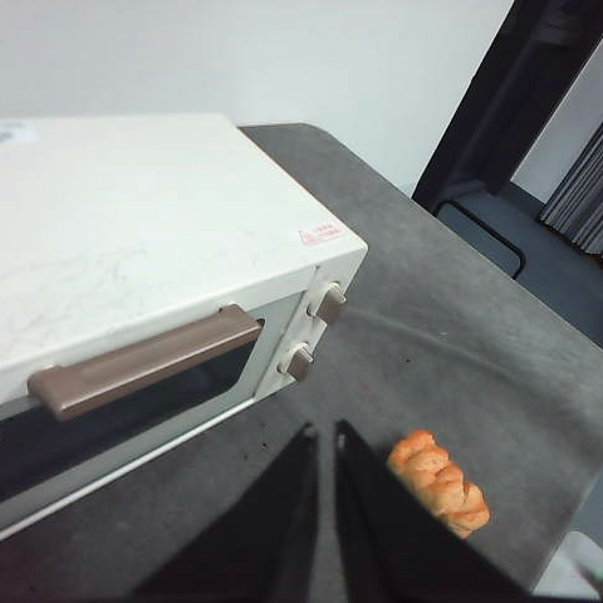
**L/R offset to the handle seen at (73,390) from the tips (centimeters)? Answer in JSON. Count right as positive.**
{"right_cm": -13}

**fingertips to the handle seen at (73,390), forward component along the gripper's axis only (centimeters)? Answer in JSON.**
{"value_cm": 14}

